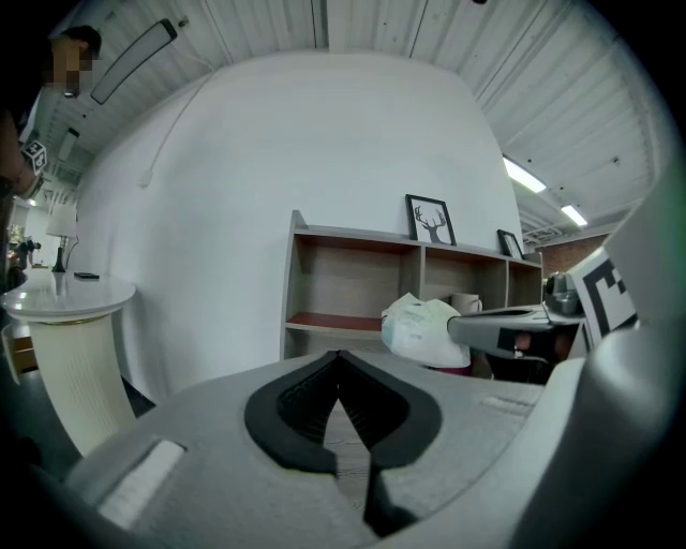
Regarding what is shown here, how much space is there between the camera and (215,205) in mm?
486

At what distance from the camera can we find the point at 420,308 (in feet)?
0.564

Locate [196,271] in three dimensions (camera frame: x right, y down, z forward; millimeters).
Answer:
(-529, -5, 469)

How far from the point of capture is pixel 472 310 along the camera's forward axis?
0.383 meters

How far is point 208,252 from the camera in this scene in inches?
18.69

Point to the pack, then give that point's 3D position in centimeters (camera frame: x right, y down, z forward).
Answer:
(423,328), at (8.8, 6.0, 16.0)

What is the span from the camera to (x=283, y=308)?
1.118ft

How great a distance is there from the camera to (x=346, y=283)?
0.481 metres

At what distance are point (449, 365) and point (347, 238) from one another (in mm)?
304

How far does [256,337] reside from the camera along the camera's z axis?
0.462 m

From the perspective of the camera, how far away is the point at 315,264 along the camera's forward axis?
19.00 inches

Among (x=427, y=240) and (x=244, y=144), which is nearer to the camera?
(x=427, y=240)

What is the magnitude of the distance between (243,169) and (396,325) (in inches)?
27.86

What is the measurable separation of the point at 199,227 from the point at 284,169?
0.384m

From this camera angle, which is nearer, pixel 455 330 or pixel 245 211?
pixel 455 330

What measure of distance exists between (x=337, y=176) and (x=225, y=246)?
449 mm

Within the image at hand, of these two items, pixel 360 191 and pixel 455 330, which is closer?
pixel 455 330

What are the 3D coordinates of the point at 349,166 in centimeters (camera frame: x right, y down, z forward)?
(2.6, -37.4, 50.6)
